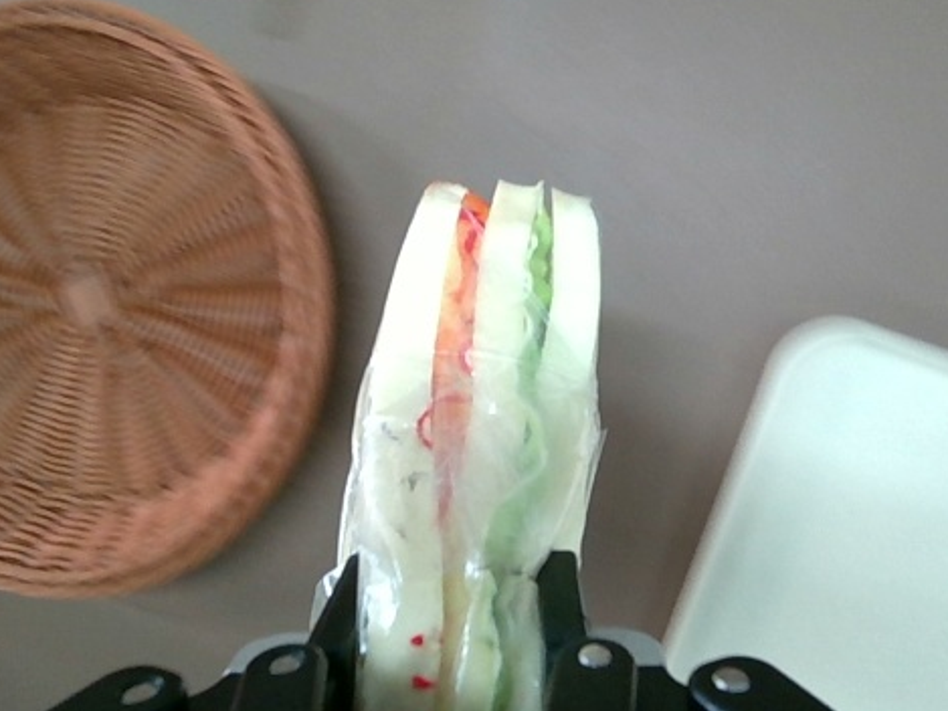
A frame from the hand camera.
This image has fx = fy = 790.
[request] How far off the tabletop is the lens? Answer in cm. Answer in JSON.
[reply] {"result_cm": 39.5}
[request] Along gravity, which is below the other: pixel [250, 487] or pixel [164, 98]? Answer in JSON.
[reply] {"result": "pixel [164, 98]"}
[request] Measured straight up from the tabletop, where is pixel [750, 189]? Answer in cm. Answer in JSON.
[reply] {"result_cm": 0.0}
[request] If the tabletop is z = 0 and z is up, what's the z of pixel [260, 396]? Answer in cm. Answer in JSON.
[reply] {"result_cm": 1.6}
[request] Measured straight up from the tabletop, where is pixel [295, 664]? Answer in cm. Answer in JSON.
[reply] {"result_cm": 30.0}
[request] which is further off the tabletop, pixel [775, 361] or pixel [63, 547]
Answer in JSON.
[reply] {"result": "pixel [63, 547]"}
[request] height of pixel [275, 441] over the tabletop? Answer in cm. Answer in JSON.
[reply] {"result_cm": 5.5}
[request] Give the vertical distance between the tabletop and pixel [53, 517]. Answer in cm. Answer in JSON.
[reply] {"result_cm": 2.3}
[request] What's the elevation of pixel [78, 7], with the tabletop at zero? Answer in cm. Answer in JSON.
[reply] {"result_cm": 5.9}
